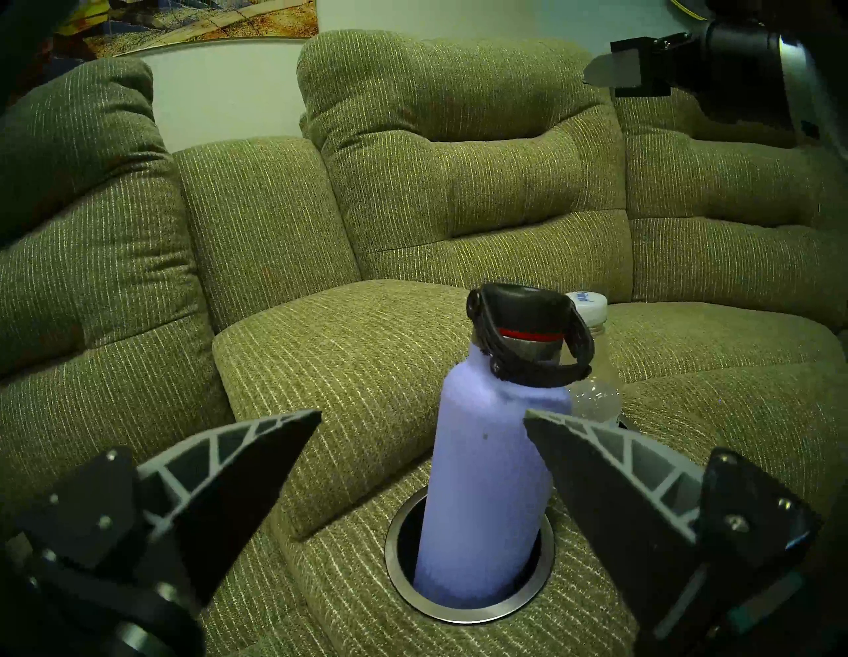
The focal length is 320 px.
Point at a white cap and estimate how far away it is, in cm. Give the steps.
Position in the image: (590, 304)
Edge pixels: (583, 291), (603, 322)
Apparent span = sqrt((603 - 583)^2 + (322 - 291)^2) = 37 px
Actual span: about 2.6 cm
Depth = focal length * actual span / apparent span = 320 * 2.6 / 37 = 22.5 cm
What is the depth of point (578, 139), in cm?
65.4
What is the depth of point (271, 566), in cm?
24.8
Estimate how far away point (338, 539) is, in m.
0.208
